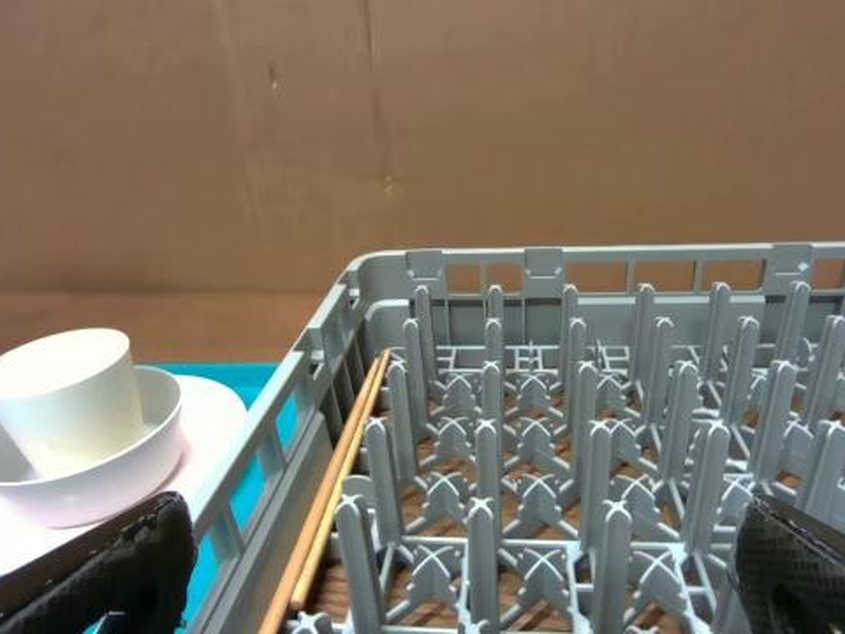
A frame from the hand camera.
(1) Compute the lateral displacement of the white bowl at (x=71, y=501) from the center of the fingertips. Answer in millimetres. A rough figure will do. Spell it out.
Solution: Left two hundred eighteen millimetres
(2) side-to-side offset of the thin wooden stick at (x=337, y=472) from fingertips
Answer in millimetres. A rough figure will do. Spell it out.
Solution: Left seventy-five millimetres
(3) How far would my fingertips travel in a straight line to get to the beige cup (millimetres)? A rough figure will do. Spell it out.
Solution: Three hundred five millimetres
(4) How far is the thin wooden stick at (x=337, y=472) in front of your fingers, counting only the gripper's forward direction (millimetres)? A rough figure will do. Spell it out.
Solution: One hundred ninety-four millimetres
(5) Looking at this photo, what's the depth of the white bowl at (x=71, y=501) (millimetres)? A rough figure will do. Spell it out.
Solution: Three hundred thirteen millimetres
